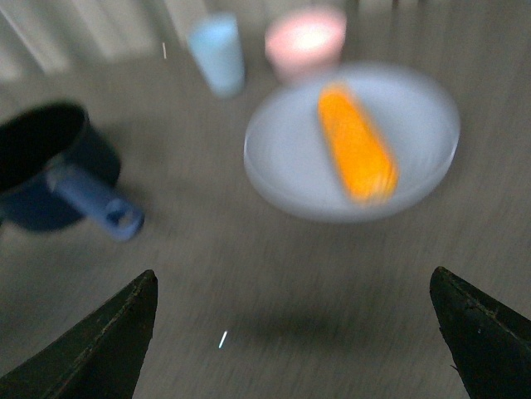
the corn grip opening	5.1 cm
